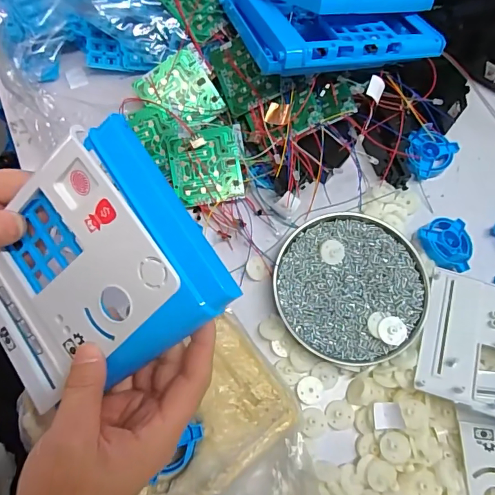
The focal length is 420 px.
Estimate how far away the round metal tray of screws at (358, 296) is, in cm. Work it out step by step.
Edges: (273, 289), (428, 289)
True size ≈ 13.9 cm
Apparent size = 428 - 273 = 155 px
Distance from the camera = focal length · true size / apparent size = 420 · 13.9 / 155 = 37.7 cm
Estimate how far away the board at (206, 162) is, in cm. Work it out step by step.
Edges: (201, 129), (212, 203)
True size ≈ 7.4 cm
Apparent size = √((212 - 201)² + (203 - 129)²) = 75 px
Distance from the camera = focal length · true size / apparent size = 420 · 7.4 / 75 = 41.4 cm
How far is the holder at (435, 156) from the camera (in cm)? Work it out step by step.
Edges: (443, 135), (416, 179)
True size ≈ 5.3 cm
Apparent size = √((443 - 416)² + (179 - 135)²) = 52 px
Distance from the camera = focal length · true size / apparent size = 420 · 5.3 / 52 = 42.8 cm
